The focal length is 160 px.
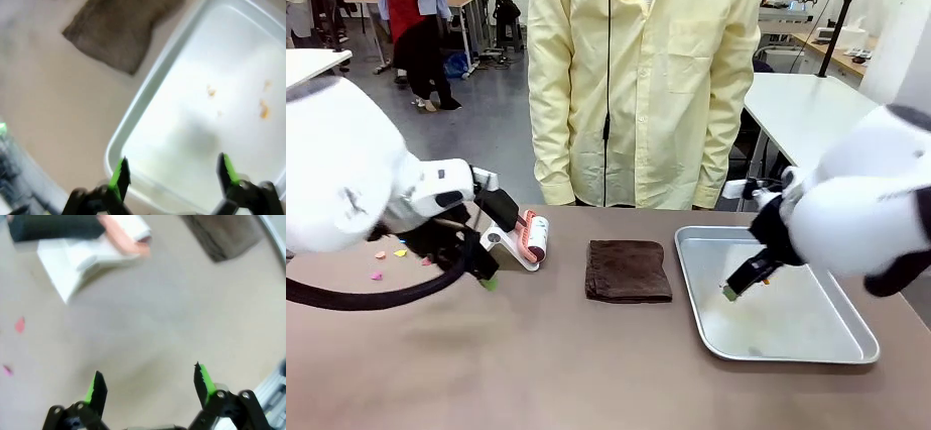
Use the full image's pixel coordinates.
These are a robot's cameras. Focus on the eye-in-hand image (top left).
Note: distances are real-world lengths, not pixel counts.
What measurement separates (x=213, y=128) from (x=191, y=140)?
35 millimetres

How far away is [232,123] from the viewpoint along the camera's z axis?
0.206 metres

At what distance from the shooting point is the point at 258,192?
6.8 centimetres

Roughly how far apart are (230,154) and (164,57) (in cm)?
16.6

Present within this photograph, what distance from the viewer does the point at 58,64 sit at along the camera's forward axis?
0.272m

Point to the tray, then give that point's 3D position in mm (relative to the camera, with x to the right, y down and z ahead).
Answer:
[147, 94], at (10, -25, 227)

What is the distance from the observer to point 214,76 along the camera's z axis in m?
0.209

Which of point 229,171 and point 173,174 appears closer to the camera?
point 229,171

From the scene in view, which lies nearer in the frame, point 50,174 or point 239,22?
point 239,22

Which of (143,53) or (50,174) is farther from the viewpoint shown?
(50,174)

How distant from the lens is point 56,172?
0.295 meters

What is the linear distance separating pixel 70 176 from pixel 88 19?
293mm

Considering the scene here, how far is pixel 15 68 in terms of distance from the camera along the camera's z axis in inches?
12.32

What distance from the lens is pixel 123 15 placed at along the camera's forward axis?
0.730 feet

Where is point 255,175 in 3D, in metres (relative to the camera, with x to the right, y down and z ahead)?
(0.179, 0.097, 0.197)

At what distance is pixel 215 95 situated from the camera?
21.0 centimetres

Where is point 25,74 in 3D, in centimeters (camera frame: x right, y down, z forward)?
(-26.0, -8.6, 30.1)

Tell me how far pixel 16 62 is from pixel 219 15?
44.8 cm
